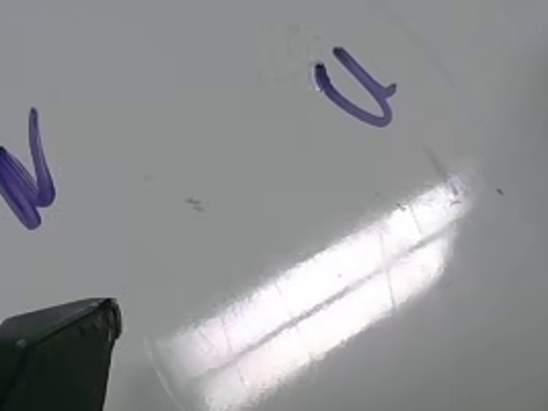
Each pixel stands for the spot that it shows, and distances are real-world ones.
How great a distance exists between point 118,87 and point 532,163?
9.1cm

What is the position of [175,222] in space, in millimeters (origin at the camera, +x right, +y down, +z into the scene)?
(-18, 3, 153)

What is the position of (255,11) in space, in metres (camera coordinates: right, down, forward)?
(-0.004, -0.042, 0.180)

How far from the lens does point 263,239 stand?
15.6 centimetres

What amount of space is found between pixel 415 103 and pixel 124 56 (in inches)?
2.48

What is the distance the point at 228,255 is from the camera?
0.15 m

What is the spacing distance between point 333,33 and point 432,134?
0.103ft

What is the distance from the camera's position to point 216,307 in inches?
5.80

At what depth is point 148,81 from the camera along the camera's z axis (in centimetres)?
16.5

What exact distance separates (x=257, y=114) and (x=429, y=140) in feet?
0.13

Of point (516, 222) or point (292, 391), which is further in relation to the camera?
point (516, 222)

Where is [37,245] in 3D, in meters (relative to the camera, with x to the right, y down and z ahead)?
(-0.041, 0.007, 0.144)

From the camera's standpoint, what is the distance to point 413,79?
0.18 meters

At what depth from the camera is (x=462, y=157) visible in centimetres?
17.6

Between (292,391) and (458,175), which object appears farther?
(458,175)

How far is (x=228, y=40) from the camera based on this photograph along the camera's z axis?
17.5 centimetres

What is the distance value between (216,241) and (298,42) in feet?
0.17

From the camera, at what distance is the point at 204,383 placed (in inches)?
5.53

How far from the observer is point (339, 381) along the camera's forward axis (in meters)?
0.15

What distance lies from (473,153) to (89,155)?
0.08 m
